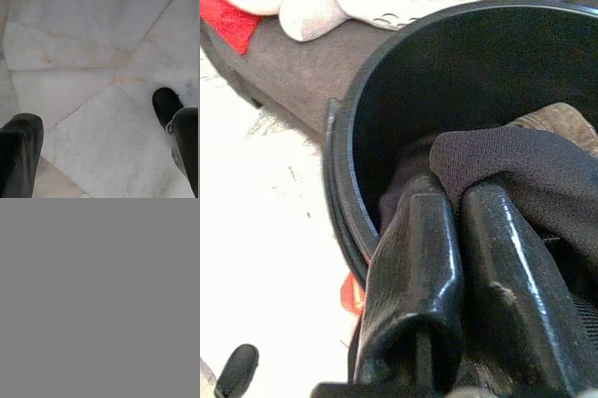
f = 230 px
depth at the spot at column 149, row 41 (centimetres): 61.5
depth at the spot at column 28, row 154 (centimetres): 8.0
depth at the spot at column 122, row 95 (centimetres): 63.9
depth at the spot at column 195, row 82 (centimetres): 60.6
